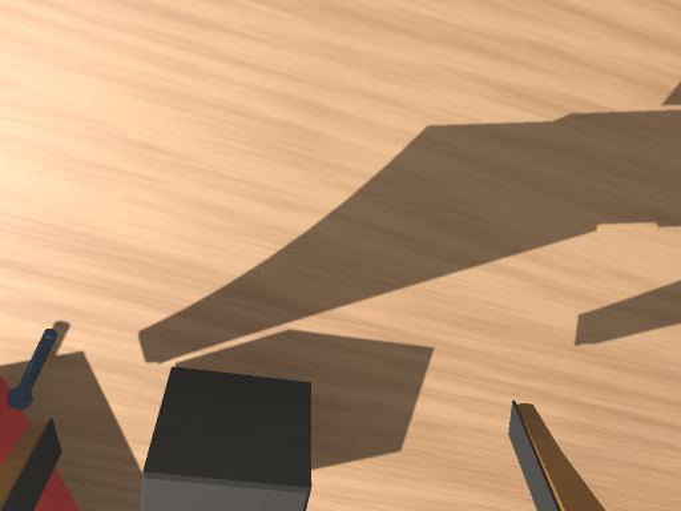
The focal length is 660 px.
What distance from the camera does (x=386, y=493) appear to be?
0.583 ft

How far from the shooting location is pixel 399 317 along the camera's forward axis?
0.488 ft

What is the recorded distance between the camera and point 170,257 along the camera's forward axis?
13.8 cm

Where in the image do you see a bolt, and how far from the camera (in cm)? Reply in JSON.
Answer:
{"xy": [32, 371], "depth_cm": 14.7}

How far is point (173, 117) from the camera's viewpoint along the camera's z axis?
123mm

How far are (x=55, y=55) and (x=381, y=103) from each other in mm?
59

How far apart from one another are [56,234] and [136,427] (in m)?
0.054

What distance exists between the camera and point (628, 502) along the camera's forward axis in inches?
7.23

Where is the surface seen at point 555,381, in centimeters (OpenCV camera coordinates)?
(5.2, 3.0, 16.0)

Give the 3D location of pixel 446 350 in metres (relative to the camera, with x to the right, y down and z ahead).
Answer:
(0.025, 0.022, 0.154)

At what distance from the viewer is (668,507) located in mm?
186

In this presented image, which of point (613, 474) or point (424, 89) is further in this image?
point (613, 474)

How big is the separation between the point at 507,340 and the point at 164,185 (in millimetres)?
84

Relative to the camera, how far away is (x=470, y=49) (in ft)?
0.392

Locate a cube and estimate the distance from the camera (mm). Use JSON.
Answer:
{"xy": [229, 445], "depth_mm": 135}

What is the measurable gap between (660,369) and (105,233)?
13.1 centimetres

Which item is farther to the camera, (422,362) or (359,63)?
(422,362)

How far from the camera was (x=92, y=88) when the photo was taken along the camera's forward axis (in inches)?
4.73

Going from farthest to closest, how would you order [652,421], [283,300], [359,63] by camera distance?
1. [652,421]
2. [283,300]
3. [359,63]
